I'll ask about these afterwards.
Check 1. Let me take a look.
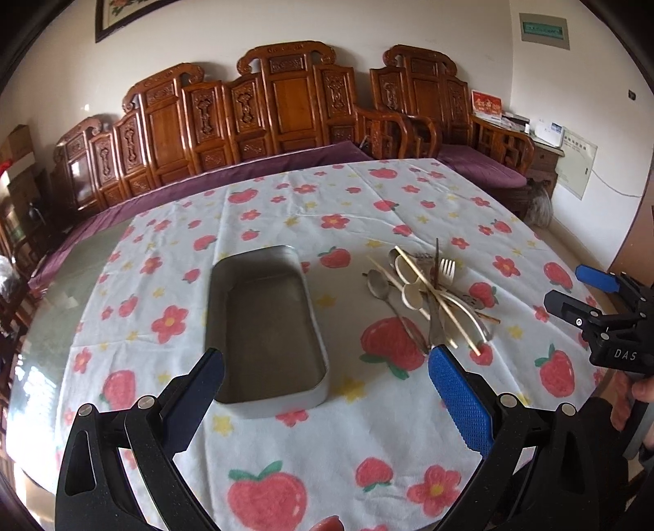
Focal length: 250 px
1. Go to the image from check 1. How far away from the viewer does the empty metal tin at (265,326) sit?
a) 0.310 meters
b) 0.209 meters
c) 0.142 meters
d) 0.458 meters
a)
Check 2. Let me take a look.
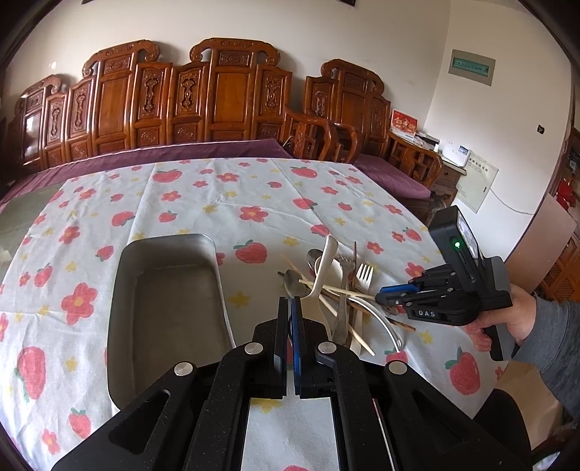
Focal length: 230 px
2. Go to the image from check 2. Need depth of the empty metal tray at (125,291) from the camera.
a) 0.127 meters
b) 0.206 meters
b)
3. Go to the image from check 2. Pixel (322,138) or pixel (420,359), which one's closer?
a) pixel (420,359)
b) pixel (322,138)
a)
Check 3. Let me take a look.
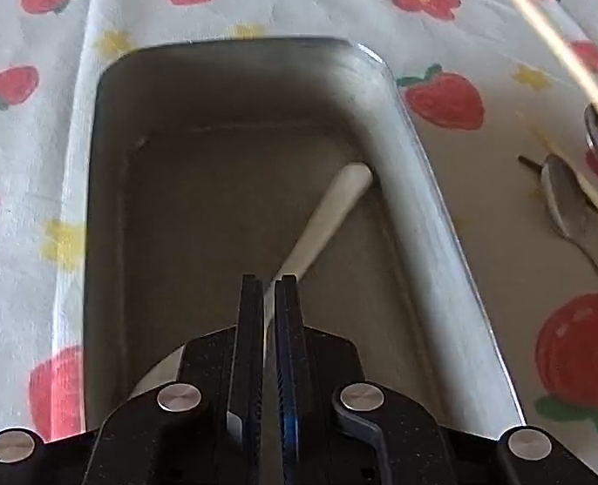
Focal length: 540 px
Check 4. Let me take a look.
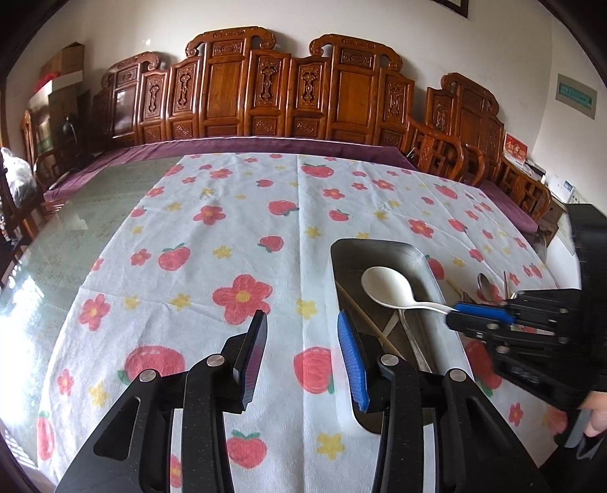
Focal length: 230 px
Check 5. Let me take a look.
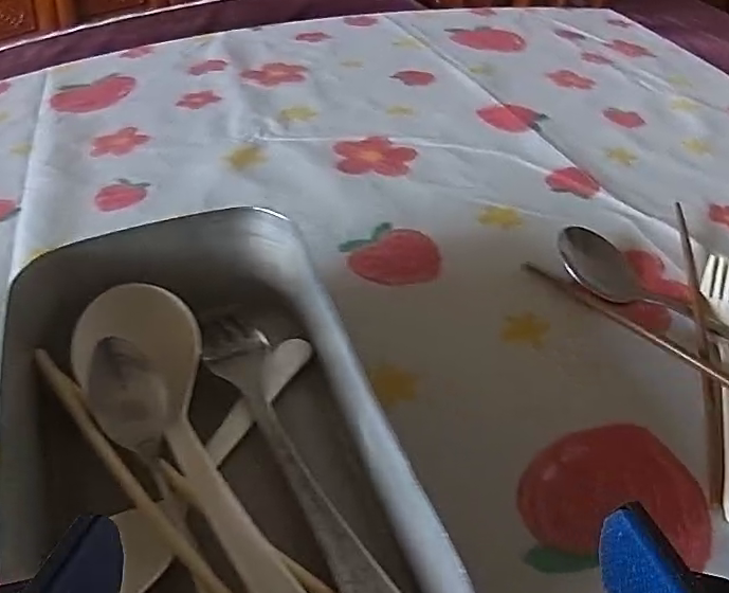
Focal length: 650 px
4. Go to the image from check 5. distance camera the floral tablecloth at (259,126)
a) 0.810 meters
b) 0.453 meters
b)
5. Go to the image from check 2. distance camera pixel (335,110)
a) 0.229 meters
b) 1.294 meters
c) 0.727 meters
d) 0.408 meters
b)
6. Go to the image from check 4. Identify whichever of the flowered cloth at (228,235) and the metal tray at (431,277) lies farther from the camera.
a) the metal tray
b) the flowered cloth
b)
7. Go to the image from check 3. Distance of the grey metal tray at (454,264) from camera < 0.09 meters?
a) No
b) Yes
a)
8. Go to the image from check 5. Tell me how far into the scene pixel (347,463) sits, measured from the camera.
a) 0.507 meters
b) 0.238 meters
b)
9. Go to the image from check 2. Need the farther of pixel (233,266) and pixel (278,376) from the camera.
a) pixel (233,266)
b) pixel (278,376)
a)
